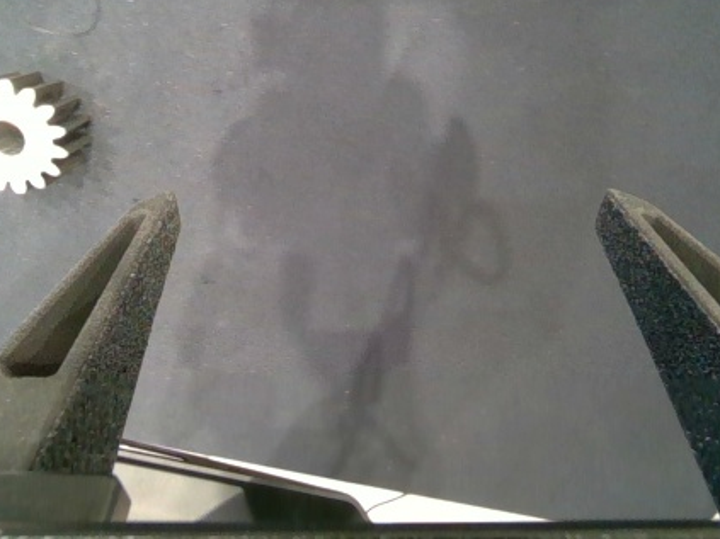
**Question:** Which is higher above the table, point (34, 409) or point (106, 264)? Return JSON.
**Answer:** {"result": "point (34, 409)"}

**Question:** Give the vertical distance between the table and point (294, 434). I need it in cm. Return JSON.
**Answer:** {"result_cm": 0.0}

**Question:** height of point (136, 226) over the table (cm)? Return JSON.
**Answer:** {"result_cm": 16.8}

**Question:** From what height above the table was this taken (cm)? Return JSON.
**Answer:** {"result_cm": 27.1}

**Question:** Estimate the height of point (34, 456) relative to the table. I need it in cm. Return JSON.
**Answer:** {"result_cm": 22.0}

